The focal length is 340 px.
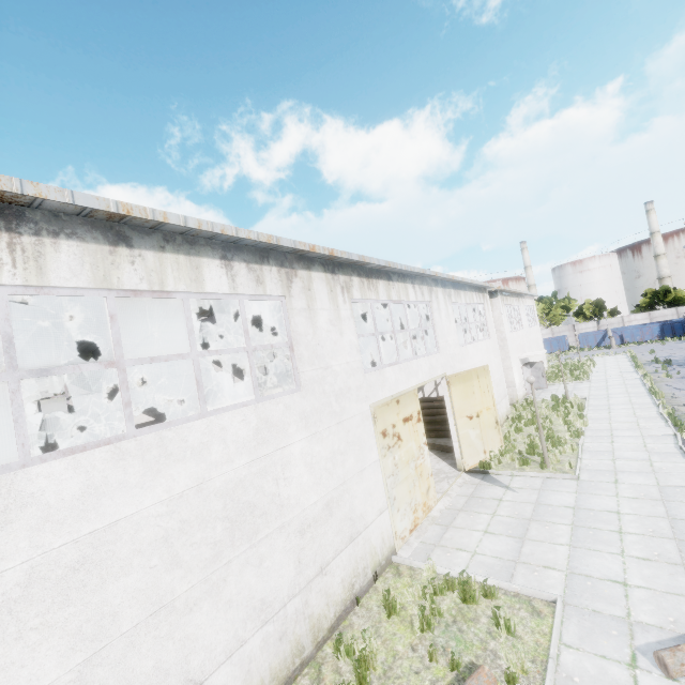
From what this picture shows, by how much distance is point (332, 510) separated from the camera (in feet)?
24.6

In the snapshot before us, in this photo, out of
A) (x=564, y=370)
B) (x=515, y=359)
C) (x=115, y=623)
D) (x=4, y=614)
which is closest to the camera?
(x=4, y=614)

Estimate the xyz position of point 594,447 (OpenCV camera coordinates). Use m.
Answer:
(10.22, 4.27, 13.88)

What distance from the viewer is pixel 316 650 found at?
257 inches

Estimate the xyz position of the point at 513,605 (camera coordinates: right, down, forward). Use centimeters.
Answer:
(341, 525, 685)

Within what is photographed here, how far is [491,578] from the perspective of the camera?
24.6 ft

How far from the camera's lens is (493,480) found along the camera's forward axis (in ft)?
41.3

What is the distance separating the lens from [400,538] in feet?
30.6

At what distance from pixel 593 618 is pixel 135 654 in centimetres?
752

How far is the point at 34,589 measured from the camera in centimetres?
371

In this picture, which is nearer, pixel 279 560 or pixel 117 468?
pixel 117 468

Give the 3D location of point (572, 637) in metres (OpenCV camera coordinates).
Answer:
(3.99, 5.12, 5.95)

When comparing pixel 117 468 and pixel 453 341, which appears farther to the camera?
pixel 453 341

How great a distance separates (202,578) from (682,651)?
23.6ft

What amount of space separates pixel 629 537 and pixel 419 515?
199 inches

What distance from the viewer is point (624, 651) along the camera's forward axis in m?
5.55

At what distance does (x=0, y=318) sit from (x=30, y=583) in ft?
9.61

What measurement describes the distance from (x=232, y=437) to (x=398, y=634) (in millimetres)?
5072

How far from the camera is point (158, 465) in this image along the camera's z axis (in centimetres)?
489

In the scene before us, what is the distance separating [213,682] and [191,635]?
85 centimetres

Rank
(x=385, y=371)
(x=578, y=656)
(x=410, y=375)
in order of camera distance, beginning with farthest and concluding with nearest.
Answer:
(x=410, y=375)
(x=385, y=371)
(x=578, y=656)

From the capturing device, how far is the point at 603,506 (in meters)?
9.67

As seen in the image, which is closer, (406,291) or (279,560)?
(279,560)
